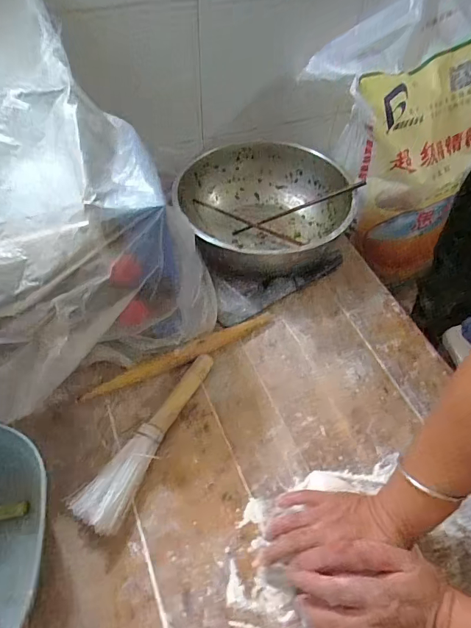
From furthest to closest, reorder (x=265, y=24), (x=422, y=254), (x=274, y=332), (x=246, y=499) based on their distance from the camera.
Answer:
1. (x=422, y=254)
2. (x=265, y=24)
3. (x=274, y=332)
4. (x=246, y=499)

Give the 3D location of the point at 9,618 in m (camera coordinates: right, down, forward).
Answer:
(-0.234, 0.316, 0.429)

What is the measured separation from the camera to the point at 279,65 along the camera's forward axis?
870 millimetres

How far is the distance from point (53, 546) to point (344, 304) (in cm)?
52.3

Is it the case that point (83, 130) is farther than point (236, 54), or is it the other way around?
point (236, 54)

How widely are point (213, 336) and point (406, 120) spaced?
566 millimetres

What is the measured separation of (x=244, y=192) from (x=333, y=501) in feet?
1.94

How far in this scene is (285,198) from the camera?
819 mm

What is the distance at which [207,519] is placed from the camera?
484mm

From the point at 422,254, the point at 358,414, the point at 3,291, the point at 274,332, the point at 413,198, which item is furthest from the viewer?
the point at 422,254

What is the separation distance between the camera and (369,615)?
37.2 centimetres

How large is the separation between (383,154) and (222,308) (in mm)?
451

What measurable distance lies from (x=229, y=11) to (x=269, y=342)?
554 millimetres

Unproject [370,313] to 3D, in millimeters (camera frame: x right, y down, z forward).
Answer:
(220, -1, 674)

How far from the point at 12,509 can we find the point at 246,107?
2.796ft

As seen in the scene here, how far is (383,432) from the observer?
0.55 meters

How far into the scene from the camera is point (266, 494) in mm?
503

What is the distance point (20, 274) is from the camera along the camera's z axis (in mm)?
426

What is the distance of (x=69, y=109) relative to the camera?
0.46 metres

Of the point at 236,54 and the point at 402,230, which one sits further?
the point at 402,230

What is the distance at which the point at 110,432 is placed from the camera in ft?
1.81

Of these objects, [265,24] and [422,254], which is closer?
[265,24]

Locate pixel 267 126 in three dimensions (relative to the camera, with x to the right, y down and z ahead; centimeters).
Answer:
(7.2, -42.4, 93.5)
